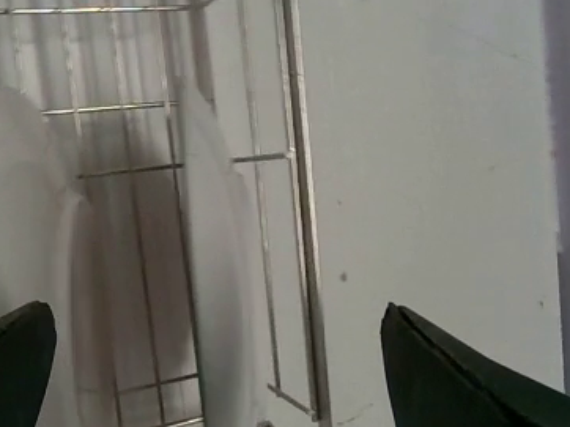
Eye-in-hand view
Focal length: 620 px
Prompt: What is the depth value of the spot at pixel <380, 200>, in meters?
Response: roughly 0.474 m

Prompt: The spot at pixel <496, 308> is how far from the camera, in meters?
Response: roughly 0.530 m

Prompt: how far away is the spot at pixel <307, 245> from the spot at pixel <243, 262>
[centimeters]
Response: roughly 7.2 cm

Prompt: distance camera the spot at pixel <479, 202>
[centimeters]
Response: roughly 51.6 cm

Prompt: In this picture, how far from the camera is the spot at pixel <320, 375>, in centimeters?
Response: roughly 29.4 cm

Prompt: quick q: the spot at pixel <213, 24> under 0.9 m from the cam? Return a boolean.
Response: true

